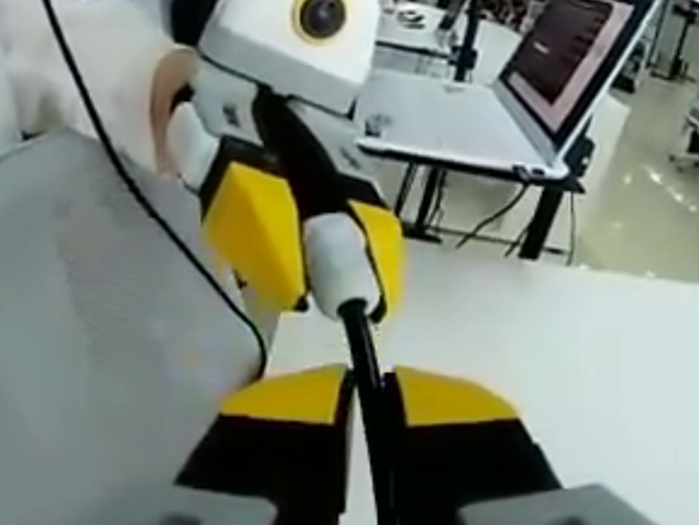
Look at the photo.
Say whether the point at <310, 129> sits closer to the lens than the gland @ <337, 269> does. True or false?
false
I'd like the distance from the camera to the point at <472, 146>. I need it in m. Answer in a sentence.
The camera is separated from the point at <472, 146> by 0.591 m.
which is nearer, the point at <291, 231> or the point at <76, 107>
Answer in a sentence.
In the depth comparison of the point at <291, 231> and the point at <76, 107>, the closer one is the point at <291, 231>.
